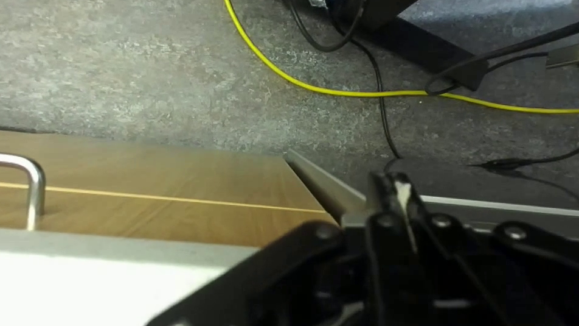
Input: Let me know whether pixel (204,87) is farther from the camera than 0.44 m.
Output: Yes
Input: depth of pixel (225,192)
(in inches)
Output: About 14.5 in
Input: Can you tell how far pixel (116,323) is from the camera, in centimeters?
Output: About 14.0 cm
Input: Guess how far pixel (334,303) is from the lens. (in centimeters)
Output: About 12.5 cm
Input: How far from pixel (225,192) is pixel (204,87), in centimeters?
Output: About 67.1 cm
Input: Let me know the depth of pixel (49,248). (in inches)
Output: About 5.6 in
